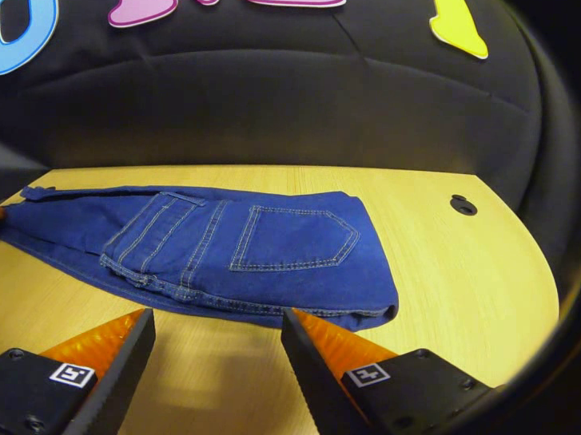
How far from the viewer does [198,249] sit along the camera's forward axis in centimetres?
25.1

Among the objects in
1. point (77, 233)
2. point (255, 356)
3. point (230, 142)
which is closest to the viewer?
point (255, 356)

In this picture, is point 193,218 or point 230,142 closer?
point 193,218

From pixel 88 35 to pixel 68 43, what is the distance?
0.05 meters

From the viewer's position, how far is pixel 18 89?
22.6 centimetres

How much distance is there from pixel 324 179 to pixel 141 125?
352mm

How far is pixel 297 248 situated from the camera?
267mm

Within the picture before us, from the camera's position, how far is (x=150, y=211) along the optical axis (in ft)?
0.89

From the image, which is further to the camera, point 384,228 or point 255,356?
point 384,228

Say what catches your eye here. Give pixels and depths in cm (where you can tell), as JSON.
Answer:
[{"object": "wooden table", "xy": [465, 286]}, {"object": "jeans", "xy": [209, 247], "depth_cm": 25.7}]

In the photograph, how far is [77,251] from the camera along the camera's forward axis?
0.766 feet

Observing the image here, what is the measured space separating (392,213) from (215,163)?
33.8cm

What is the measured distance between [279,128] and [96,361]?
42.3 cm

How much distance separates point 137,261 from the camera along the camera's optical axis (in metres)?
0.22

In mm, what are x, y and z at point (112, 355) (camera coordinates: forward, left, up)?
(74, 69, -71)

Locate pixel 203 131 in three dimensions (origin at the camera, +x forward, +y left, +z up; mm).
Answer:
(405, 146, 173)

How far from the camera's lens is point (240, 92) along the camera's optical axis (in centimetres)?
34.9

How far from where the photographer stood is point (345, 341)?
0.371ft
